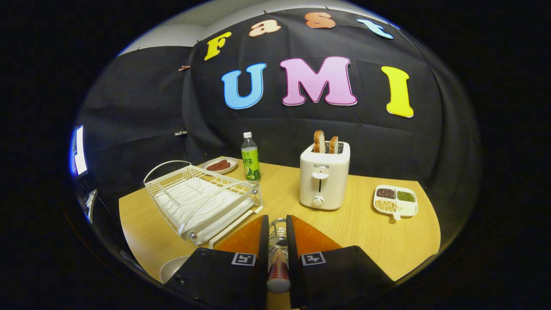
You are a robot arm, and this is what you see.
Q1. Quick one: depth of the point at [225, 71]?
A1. 68.5 centimeters

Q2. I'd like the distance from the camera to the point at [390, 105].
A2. 43.0 centimeters

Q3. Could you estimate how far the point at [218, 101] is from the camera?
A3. 78.5 centimeters

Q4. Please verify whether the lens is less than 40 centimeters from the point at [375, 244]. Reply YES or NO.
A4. YES

